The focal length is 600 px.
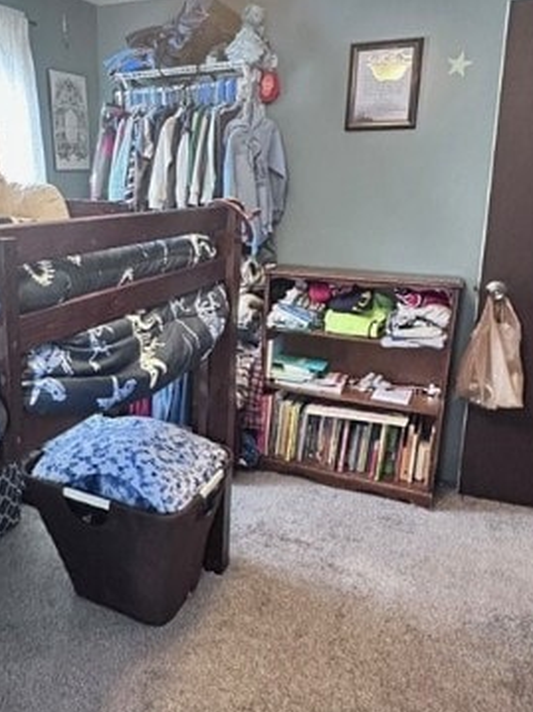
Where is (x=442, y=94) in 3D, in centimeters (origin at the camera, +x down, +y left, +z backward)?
(-115, -73, -275)

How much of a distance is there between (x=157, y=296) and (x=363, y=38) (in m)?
1.85

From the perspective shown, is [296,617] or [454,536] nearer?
[296,617]

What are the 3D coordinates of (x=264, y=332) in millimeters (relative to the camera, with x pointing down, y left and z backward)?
(-126, 41, -2962)

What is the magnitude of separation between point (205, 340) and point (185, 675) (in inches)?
39.3

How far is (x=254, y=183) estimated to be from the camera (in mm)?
2827

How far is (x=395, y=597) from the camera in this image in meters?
2.27

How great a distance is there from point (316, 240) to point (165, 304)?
150cm

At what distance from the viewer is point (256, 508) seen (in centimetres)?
275

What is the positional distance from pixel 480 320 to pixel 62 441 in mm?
1872

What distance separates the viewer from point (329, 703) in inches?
70.0

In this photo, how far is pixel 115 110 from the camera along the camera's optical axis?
9.54ft

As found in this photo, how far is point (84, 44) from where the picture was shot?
2995 millimetres

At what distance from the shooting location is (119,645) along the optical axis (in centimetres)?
186

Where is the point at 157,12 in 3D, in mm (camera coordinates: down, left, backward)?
(-1806, 586, -2983)

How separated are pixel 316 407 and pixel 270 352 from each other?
34 cm

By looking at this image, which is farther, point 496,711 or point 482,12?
point 482,12

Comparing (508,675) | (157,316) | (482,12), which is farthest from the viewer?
(482,12)

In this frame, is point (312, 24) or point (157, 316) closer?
point (157, 316)

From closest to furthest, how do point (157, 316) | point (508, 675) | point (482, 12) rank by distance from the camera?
point (157, 316), point (508, 675), point (482, 12)

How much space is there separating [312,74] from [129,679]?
103 inches

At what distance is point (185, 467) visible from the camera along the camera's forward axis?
1.94 m

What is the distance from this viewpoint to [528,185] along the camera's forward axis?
107 inches
